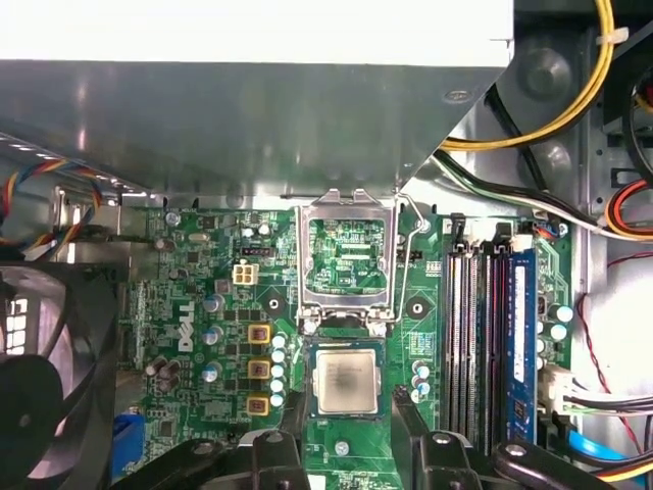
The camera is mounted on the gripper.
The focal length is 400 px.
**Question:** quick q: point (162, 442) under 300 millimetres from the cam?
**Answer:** Yes.

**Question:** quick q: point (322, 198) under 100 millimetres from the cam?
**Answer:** No.

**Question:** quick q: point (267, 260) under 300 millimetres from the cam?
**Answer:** Yes.

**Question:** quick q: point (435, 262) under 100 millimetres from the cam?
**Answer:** No.

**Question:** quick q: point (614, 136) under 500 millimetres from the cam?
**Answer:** Yes.

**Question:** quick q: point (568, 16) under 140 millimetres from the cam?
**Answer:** No.

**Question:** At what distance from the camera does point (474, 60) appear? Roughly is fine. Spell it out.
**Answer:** Seventy-three millimetres.

